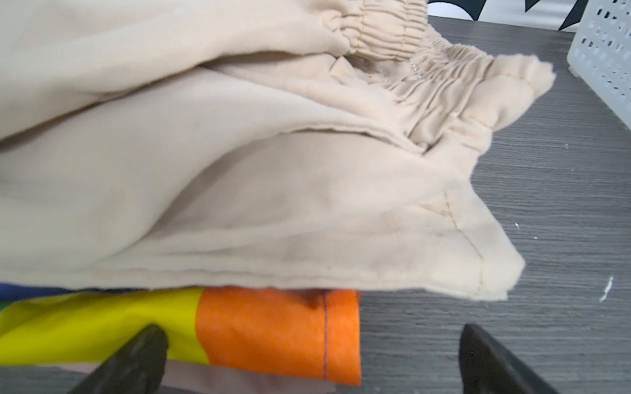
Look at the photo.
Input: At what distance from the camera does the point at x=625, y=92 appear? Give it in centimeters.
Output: 29.8 centimeters.
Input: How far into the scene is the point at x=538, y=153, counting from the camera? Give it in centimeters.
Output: The camera is 26.1 centimeters from the point at x=538, y=153.
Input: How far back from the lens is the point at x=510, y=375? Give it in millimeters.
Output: Maybe 77 millimeters.
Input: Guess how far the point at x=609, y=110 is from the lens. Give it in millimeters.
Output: About 313 millimeters.
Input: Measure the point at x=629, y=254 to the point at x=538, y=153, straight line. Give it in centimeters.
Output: Best guess: 8.8 centimeters.
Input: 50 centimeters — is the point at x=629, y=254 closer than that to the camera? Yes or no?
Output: yes
